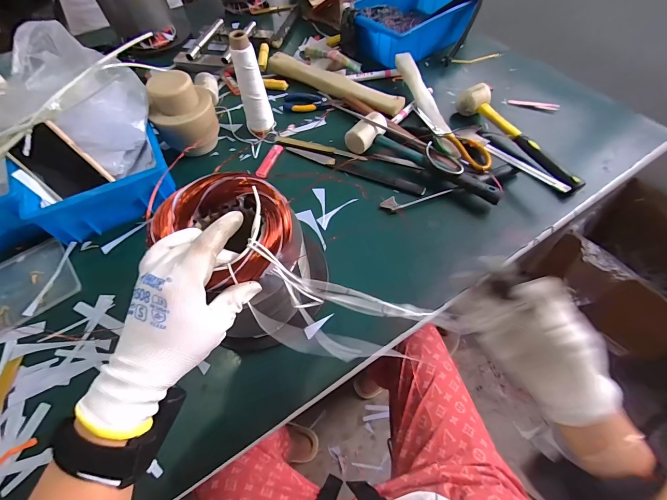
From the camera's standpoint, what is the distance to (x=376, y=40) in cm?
72.8

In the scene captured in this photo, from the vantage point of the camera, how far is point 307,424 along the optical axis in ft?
3.357

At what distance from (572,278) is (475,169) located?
605mm

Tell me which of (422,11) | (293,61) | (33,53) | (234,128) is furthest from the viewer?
(422,11)

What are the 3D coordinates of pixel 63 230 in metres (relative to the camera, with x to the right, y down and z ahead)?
(-0.409, -0.030, 0.476)

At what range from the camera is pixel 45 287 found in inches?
18.19

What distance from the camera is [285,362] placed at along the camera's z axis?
40.0 centimetres

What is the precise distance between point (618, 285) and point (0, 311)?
1.277 metres

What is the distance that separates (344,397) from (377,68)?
0.994 m

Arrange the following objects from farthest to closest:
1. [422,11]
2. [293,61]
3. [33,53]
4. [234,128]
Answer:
1. [422,11]
2. [293,61]
3. [234,128]
4. [33,53]

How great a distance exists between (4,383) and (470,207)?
70.1 centimetres

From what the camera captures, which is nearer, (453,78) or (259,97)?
(259,97)

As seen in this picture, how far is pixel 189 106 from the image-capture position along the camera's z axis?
21.51 inches

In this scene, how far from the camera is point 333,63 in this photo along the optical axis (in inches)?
28.65

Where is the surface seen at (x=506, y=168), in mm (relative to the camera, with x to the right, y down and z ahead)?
(304, -143, 553)

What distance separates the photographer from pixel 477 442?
510mm

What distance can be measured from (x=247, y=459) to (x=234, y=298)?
437 mm

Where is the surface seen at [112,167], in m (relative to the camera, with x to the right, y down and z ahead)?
(-0.355, -0.132, 0.504)

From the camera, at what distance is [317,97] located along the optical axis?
675 millimetres

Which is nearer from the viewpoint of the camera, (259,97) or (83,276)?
(83,276)

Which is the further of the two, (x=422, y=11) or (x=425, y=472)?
(x=422, y=11)

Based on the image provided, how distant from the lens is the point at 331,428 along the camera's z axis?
103.0 centimetres

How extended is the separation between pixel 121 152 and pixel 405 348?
24.22 inches
